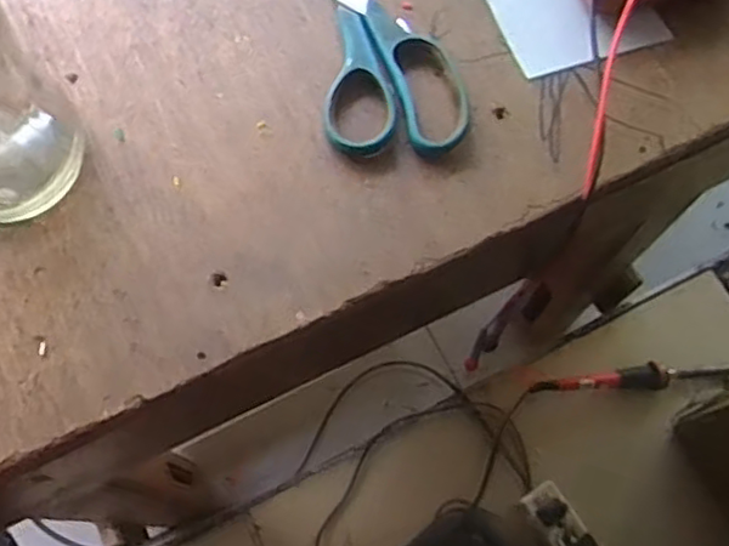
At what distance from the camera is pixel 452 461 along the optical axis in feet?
2.745

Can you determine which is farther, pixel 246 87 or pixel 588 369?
pixel 588 369

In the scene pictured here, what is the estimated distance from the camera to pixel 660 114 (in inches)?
16.45

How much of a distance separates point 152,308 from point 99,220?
0.059m

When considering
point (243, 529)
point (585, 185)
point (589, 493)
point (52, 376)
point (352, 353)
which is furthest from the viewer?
point (589, 493)

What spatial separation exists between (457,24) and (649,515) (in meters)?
0.648

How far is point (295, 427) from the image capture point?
0.982 m

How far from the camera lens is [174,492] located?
82.6 cm

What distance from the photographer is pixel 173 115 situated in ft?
1.352

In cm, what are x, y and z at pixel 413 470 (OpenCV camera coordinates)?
(5.3, 21.9, 83.4)

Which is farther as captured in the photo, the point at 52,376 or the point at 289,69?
the point at 289,69

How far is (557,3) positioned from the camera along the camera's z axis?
1.446ft

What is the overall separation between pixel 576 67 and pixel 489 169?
0.082 meters

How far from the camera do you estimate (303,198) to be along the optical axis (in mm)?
396

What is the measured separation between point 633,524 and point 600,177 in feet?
1.977

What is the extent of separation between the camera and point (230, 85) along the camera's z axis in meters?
0.418

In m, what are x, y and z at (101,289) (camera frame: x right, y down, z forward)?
(-0.135, 0.008, 0.378)

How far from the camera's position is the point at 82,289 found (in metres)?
0.378

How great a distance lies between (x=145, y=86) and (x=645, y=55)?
28.3 cm

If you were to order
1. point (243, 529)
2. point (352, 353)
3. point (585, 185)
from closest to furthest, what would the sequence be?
point (585, 185) → point (352, 353) → point (243, 529)

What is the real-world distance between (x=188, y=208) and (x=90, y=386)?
10.4 cm

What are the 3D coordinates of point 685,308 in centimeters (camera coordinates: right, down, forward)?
(37.6, 4.2, 89.7)

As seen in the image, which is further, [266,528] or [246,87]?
[266,528]
